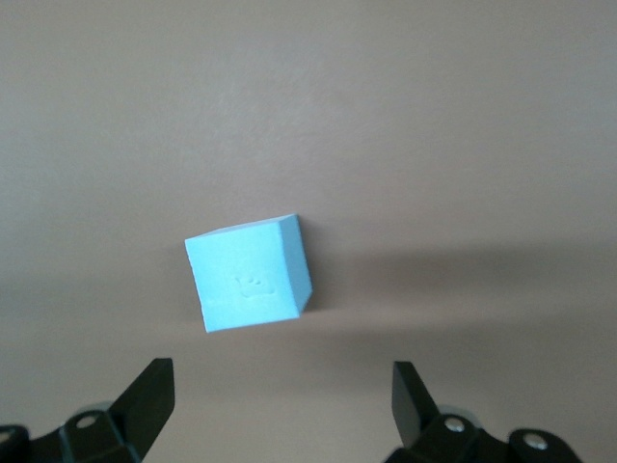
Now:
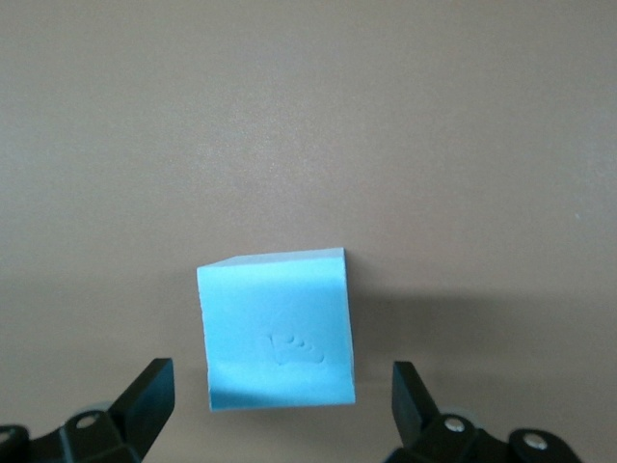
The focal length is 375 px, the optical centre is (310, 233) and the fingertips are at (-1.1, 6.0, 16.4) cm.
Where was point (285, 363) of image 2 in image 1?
[250, 296]
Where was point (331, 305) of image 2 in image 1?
[275, 253]
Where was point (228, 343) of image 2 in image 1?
[212, 287]
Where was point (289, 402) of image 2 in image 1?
[256, 321]
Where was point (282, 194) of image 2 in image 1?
[247, 179]
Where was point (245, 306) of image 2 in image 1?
[219, 261]
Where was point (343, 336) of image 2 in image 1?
[288, 277]
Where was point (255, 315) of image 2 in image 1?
[226, 267]
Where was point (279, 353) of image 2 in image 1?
[245, 290]
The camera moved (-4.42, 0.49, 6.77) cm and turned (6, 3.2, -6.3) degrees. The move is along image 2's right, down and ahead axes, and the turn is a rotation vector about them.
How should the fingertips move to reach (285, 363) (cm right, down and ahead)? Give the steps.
Same point in image 1: (250, 296)
Lens distortion: small
Without the rotation = (250, 296) rotated by (-6, -3.2, 6.3) degrees = (218, 330)
Shift in x = 218 - 285 = -67 px
Pixels from centre = 218 - 310 = -92 px
Depth = (focal length * move right - pixels from centre * move ahead) / shift = (375 * (-4.42) - (-92) * 6.77) / (-67) = (-1657.5 - (-622.84)) / (-67) = -1034.66 / (-67) = 15.4 cm
Right of the camera = (x - centre x) * depth / focal length = (285 - 310) * 15.4 / 375 = -1.0 cm
Down from the camera = (y - centre y) * depth / focal length = (363 - 233) * 15.4 / 375 = 5.3 cm
Offset = (right, down, depth) - fingertips = (-1.0, 5.3, 15.4) - (-1.1, 6.0, 16.4) = (0.1, -0.7, -1.0) cm
Between the fingers? yes
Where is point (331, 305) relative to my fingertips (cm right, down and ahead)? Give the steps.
Same point in image 1: (275, 253)
Lens distortion: small
Without the rotation = (275, 253) rotated by (-6, -3.2, 6.3) degrees = (249, 288)
Shift in x = 249 - 331 = -82 px
Pixels from centre = 249 - 310 = -61 px
Depth = (focal length * move right - pixels from centre * move ahead) / shift = (375 * (-4.42) - (-61) * 6.77) / (-82) = (-1657.5 - (-412.97)) / (-82) = -1244.53 / (-82) = 15.2 cm
Right of the camera = (x - centre x) * depth / focal length = (331 - 310) * 15.2 / 375 = 0.9 cm
Down from the camera = (y - centre y) * depth / focal length = (305 - 233) * 15.2 / 375 = 2.9 cm
Offset = (right, down, depth) - fingertips = (0.9, 2.9, 15.2) - (-1.1, 6.0, 16.4) = (2.0, -3.1, -1.2) cm
Between the fingers? no
